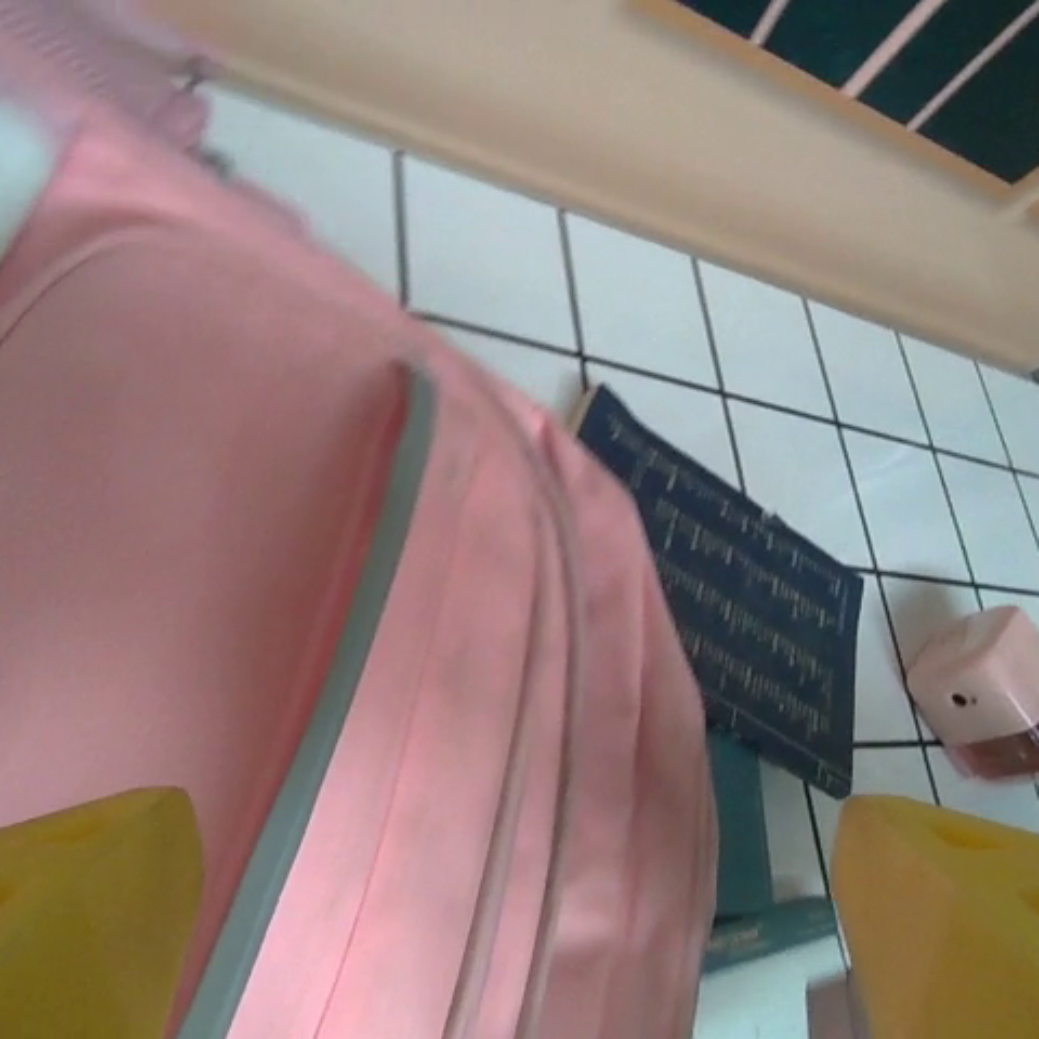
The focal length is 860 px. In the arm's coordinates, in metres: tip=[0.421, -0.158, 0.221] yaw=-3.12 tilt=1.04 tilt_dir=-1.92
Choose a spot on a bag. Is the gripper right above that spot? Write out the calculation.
Bag: at (178, 518)
Where the gripper would land: (253, 891)
Offset right in the picture ≈ -0.025 m
Offset up in the picture ≈ 0.083 m
Picture right, in the arm's axes = (cos(yaw), sin(yaw)) = (cos(-3.12), sin(-3.12)) = (-1.000, -0.022)
Picture up, in the arm's axes = (-sin(yaw), cos(yaw)) = (0.022, -1.000)
Move = offset right × picture right + offset up × picture up = -0.025 × (-1.000, -0.022) + 0.083 × (0.022, -1.000) = (0.027, -0.082) m
New position = tip + move = (0.421, -0.158) + (0.027, -0.082) = (0.448, -0.240) m
Distance to move = √(0.027² + (-0.082)²) = 0.086 m
Lined up (within 0.02 m)? 0.086 ≥ 0.02, so no
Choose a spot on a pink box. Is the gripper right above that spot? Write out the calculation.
Pink box: at (1007, 708)
Where the gripper would land: (253, 891)
Offset right in the picture ≈ 0.394 m
Offset up in the picture ≈ 0.105 m
Picture right, in the arm's axes = (cos(yaw), sin(yaw)) = (cos(-3.12), sin(-3.12)) = (-1.000, -0.022)
Picture up, in the arm's axes = (-sin(yaw), cos(yaw)) = (0.022, -1.000)
Move = offset right × picture right + offset up × picture up = 0.394 × (-1.000, -0.022) + 0.105 × (0.022, -1.000) = (-0.392, -0.114) m
New position = tip + move = (0.421, -0.158) + (-0.392, -0.114) = (0.029, -0.272) m
Distance to move = √((-0.392)² + (-0.114)²) = 0.408 m
Lined up (within 0.02 m)? 0.408 ≥ 0.02, so no
